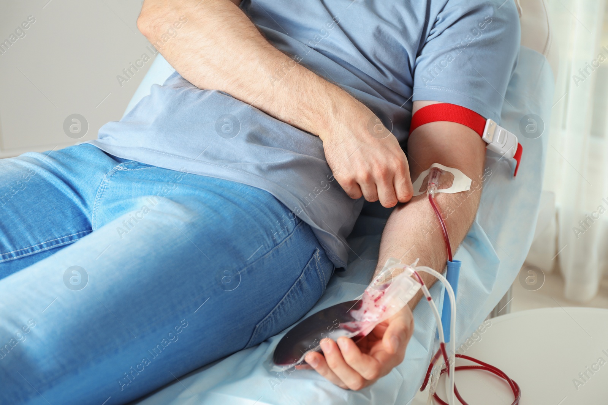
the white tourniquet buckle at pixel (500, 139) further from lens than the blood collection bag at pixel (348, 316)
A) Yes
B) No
A
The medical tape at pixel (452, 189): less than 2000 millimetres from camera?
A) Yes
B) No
A
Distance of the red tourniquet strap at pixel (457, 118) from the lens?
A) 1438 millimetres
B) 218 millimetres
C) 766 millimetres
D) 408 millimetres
C
